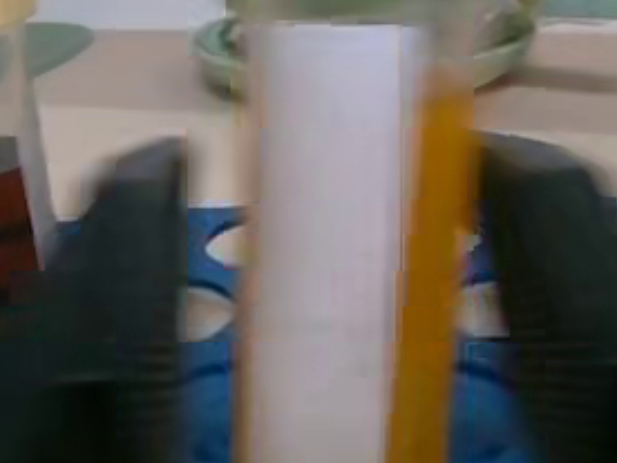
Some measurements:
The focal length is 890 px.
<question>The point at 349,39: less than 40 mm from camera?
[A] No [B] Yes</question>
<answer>[A] No</answer>
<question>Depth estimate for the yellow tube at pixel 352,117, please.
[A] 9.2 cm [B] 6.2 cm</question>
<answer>[A] 9.2 cm</answer>
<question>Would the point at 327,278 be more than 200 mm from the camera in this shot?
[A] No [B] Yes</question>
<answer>[A] No</answer>
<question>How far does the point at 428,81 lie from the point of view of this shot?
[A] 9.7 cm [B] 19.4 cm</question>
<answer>[A] 9.7 cm</answer>
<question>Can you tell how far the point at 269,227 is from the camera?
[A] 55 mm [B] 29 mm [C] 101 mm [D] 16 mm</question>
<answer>[C] 101 mm</answer>
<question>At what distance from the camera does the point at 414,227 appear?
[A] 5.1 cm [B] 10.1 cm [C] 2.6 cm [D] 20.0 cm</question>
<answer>[B] 10.1 cm</answer>
